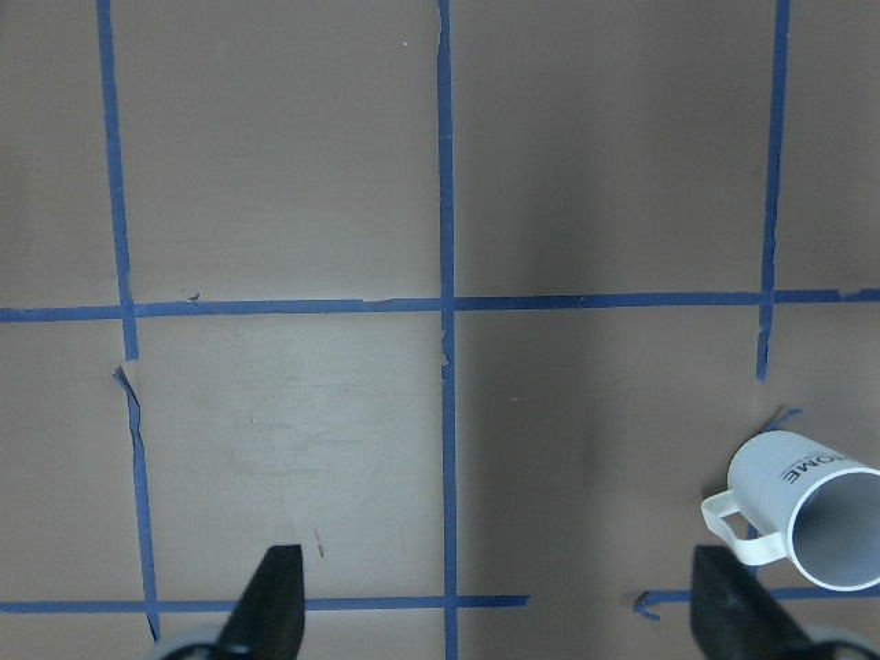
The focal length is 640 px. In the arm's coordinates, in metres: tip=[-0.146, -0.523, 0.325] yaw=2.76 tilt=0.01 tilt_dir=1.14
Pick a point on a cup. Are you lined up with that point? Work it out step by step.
Cup: pixel (817, 521)
Spot straight below the gripper: (460, 358)
Offset right in the picture ≈ 0.263 m
Offset up in the picture ≈ -0.121 m
Picture right, in the arm's axes = (cos(yaw), sin(yaw)) = (cos(2.76), sin(2.76)) = (-0.928, 0.372)
Picture up, in the arm's axes = (-sin(yaw), cos(yaw)) = (-0.372, -0.928)
Move = offset right × picture right + offset up × picture up = 0.263 × (-0.928, 0.372) + (-0.121) × (-0.372, -0.928) = (-0.199, 0.210) m
Target = tip + move = (-0.146, -0.523) + (-0.199, 0.210) = (-0.345, -0.313) m
Length of the move = √((-0.199)² + 0.210²) = 0.289 m
Lined up (within 0.02 m)? 0.289 ≥ 0.02, so no
